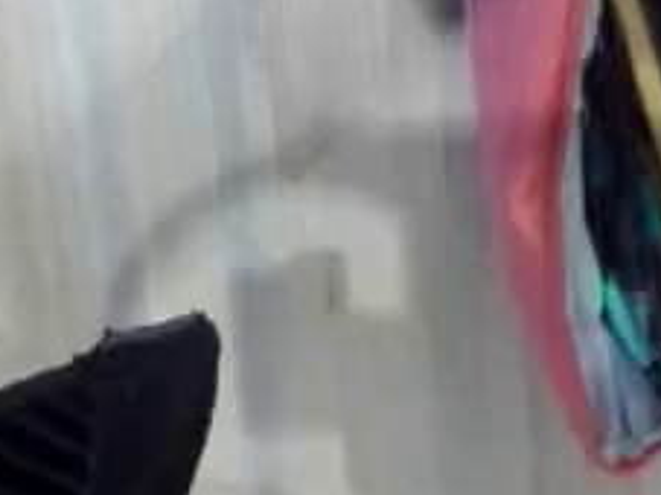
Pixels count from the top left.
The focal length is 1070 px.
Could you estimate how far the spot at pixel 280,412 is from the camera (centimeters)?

Looks like 43 centimetres.

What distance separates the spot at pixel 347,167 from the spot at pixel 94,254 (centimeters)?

Estimated: 10 centimetres.

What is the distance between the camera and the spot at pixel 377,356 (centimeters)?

42 centimetres, roughly.

